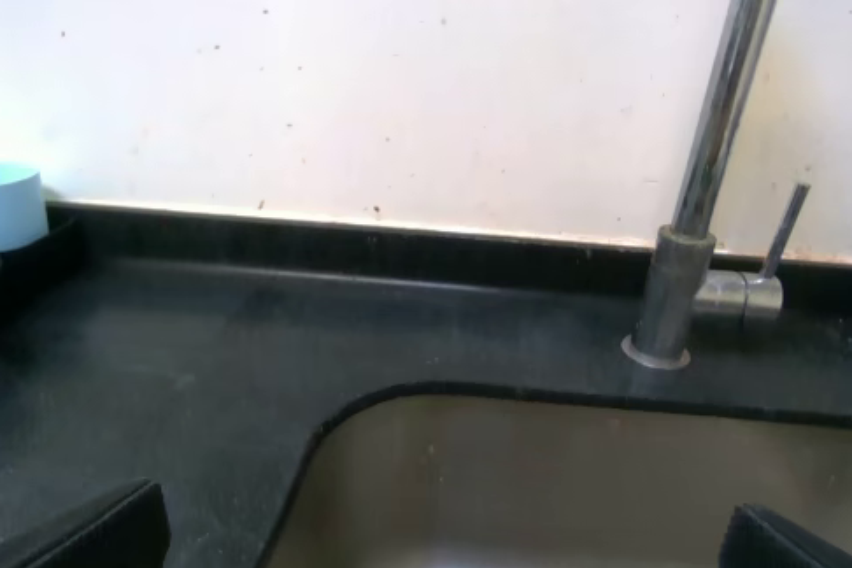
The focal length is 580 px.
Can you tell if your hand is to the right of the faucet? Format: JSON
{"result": false}
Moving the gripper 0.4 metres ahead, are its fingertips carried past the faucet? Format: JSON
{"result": true}
